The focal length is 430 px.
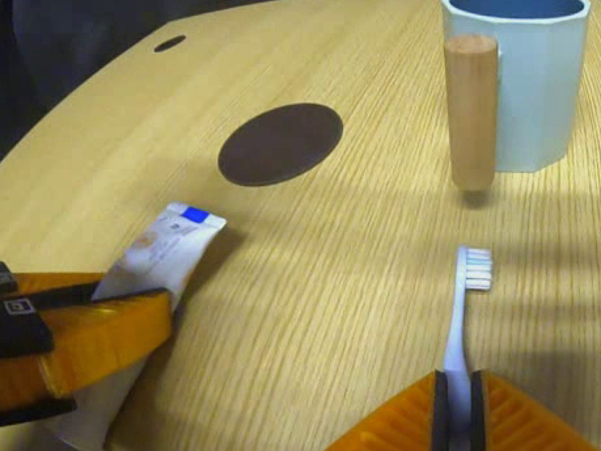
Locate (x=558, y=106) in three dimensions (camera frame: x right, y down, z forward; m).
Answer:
(0.124, -0.068, 0.170)

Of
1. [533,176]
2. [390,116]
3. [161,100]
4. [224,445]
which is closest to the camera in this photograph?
[224,445]

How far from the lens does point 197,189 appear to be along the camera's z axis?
29.4 cm

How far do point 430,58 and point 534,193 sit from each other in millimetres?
190

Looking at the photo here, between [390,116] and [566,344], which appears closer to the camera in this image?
[566,344]

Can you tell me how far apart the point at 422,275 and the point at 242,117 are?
0.730 ft

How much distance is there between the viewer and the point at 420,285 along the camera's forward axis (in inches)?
7.40

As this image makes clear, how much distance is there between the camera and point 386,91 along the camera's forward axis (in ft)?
0.99

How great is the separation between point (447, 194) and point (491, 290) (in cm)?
7.0

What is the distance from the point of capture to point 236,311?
215 mm

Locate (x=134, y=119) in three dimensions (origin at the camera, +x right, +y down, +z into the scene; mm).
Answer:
(-189, -119, 417)

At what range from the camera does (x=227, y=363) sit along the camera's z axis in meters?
0.20

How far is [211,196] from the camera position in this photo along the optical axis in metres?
0.28

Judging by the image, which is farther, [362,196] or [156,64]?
[156,64]

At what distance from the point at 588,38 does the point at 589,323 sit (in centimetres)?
31.2

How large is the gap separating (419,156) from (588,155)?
0.10 metres

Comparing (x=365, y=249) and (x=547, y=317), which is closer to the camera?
(x=547, y=317)

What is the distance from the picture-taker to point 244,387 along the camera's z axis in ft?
0.61

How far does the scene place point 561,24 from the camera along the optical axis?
0.13 metres

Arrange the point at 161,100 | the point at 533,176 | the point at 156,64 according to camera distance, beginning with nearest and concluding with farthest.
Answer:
the point at 533,176 → the point at 161,100 → the point at 156,64

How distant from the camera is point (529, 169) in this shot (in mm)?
206

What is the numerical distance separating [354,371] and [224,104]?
0.29 m

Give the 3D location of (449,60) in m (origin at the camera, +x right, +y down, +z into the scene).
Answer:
(0.053, -0.072, 0.141)
